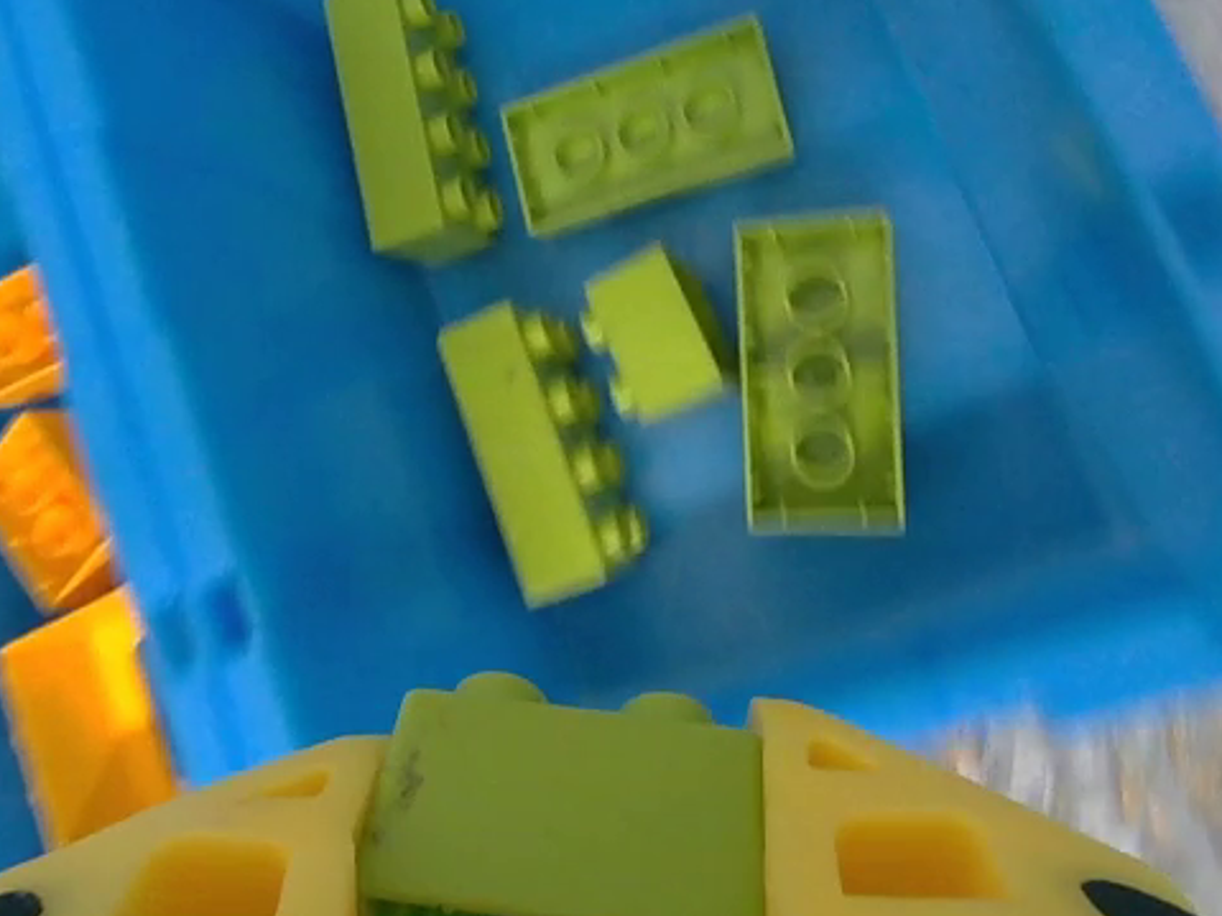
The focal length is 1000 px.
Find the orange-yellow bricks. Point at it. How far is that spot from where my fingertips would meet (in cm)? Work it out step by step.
Where the fingertips would meet: pixel (553, 781), depth ≈ 9.3 cm
Orange-yellow bricks: pixel (42, 506), depth ≈ 28.1 cm
Forward = object depth - fingertip depth = 28.1 - 9.3 = 18.8 cm
Right of the fingertips ≈ -14.3 cm
Down from the fingertips ≈ -0.6 cm
Distance = √(forward² + right² + down²) = √(18.8² + (-14.3)² + (-0.6)²) = 23.6 cm
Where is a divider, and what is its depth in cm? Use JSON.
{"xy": [80, 276], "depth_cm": 16.6}
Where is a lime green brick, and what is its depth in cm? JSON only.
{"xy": [565, 799], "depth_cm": 7.4}
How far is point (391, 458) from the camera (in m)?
0.206
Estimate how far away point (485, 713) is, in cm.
8.0
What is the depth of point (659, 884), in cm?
7.0
